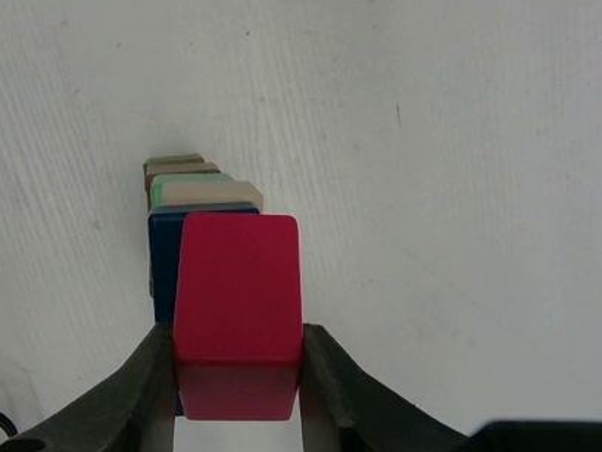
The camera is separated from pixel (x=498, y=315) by 36.8 cm.
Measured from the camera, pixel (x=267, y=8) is 30.2 cm away.
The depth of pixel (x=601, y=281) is 37.9 cm.
